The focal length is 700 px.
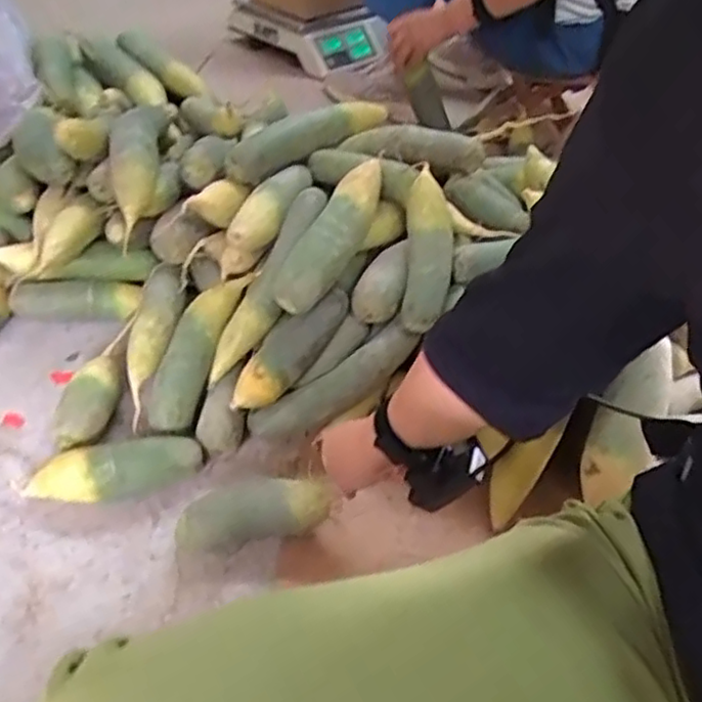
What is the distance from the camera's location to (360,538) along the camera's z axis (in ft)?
2.505

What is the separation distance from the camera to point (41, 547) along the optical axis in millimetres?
725

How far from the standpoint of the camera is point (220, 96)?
133.6 cm

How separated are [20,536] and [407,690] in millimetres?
604

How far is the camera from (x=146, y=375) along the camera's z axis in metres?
0.827

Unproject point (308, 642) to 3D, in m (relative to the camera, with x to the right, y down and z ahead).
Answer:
(-0.016, 0.109, 0.260)

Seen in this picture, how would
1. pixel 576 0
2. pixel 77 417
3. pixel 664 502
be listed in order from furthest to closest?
1. pixel 576 0
2. pixel 77 417
3. pixel 664 502

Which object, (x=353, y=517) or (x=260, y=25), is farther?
(x=260, y=25)

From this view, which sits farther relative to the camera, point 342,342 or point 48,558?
point 342,342

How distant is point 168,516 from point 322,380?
230 millimetres

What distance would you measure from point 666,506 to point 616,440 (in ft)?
1.266

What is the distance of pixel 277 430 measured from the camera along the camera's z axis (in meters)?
0.813

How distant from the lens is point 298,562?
73.2 cm

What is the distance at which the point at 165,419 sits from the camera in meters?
0.800

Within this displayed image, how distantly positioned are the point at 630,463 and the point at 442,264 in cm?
30.3

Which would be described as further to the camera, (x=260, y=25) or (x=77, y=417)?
(x=260, y=25)

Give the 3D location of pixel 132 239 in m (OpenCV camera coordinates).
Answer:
(-0.278, -0.141, 0.888)

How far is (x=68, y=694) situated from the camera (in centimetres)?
23.1

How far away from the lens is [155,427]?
0.798 m

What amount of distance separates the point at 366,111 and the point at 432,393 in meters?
0.594

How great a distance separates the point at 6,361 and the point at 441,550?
594mm

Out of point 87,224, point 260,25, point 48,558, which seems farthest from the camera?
point 260,25

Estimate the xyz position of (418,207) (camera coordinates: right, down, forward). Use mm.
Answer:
(79, -170, 827)
